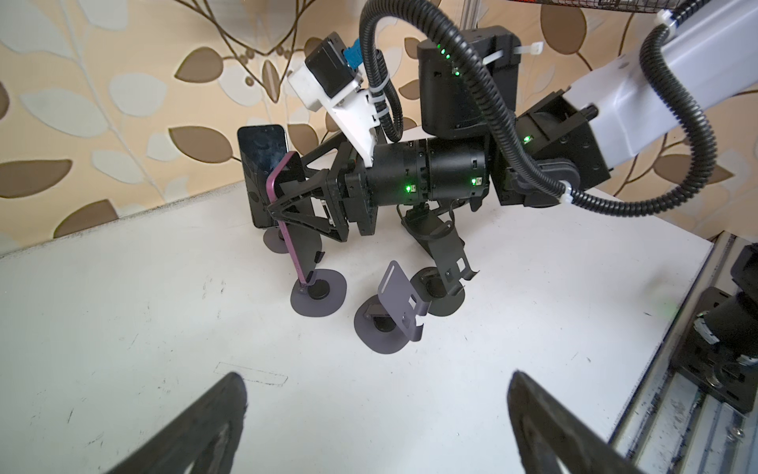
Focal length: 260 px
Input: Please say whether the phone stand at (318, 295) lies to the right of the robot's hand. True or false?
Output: false
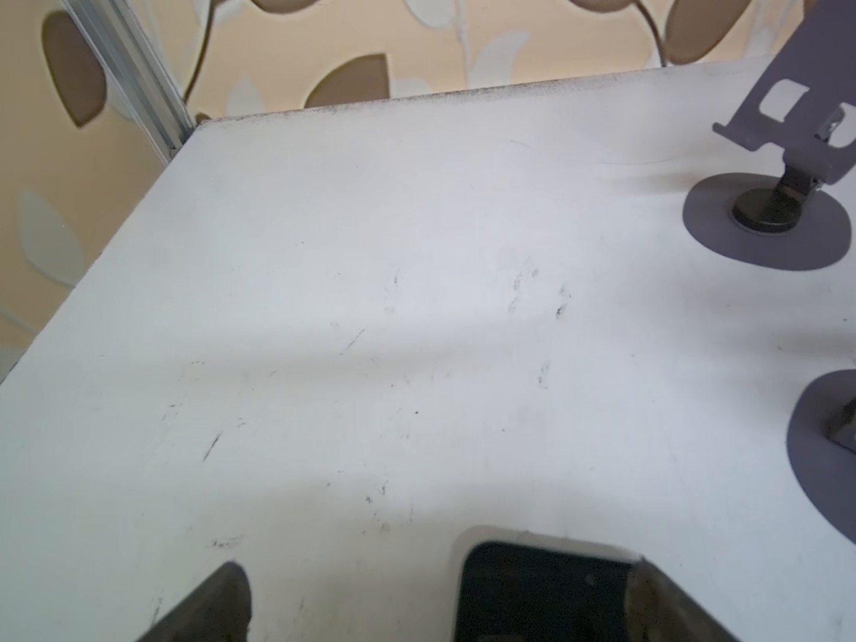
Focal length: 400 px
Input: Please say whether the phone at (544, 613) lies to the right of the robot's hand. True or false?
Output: true
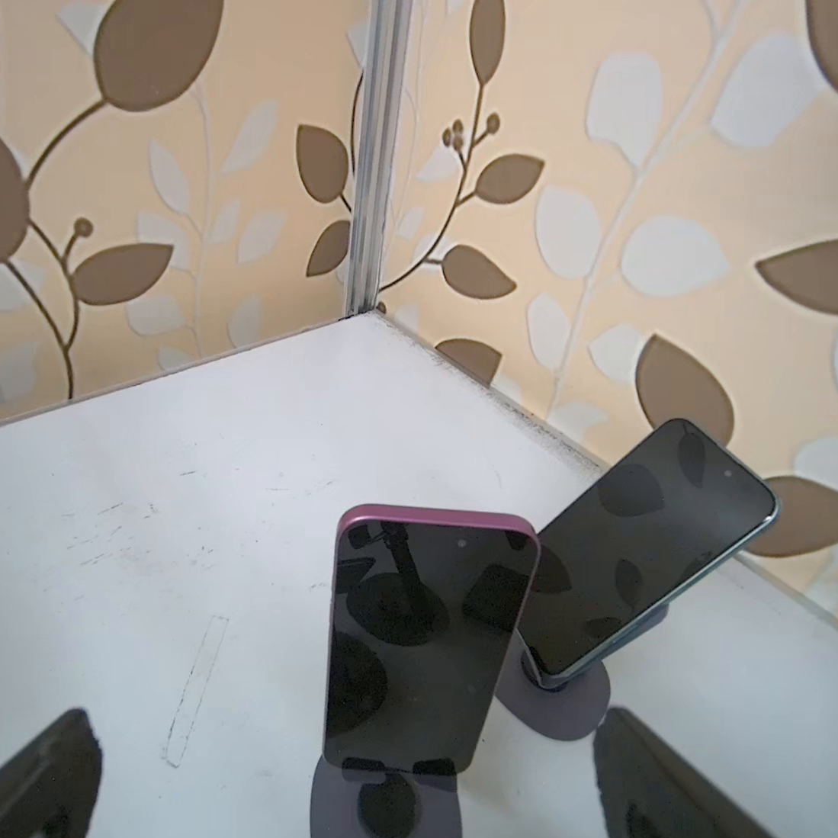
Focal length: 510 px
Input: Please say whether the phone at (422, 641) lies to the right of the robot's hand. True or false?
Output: true
